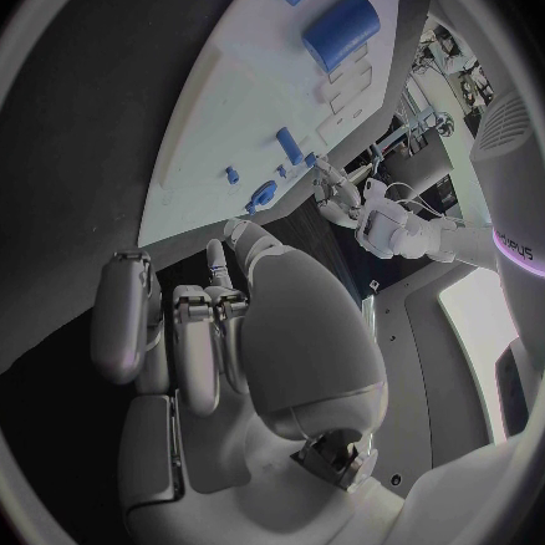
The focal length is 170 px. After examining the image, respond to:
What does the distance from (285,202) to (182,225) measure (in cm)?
42.1

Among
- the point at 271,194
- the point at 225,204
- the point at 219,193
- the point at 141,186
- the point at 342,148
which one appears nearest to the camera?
the point at 141,186

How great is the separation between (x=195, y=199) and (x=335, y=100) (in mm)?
198

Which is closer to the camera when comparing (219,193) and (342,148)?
(219,193)

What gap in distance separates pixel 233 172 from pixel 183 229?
12.2 centimetres

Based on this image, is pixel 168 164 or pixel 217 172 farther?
pixel 217 172

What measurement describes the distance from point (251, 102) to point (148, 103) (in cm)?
7.8

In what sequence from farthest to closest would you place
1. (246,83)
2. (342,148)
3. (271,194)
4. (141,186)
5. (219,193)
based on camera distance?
(342,148) → (271,194) → (219,193) → (141,186) → (246,83)

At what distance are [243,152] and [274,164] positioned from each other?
102 mm

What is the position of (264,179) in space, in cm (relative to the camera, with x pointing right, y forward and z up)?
(-1.3, 28.1, 13.3)

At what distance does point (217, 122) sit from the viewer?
3.97 inches

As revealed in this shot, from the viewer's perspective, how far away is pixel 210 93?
7.7 centimetres

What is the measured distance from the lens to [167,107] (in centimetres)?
8.0

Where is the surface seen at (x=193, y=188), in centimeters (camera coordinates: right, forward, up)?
(-8.9, 16.7, 7.7)

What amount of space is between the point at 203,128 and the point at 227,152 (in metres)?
0.04

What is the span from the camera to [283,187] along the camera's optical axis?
0.39 meters

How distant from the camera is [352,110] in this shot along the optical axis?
0.706 ft

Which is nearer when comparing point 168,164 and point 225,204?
point 168,164

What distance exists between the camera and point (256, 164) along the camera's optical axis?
0.20 metres

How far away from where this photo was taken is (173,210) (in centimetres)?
17.5

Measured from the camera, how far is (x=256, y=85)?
3.76 inches

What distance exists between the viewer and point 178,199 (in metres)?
0.16

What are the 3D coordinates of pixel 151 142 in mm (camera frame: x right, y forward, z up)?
(-92, 91, 80)
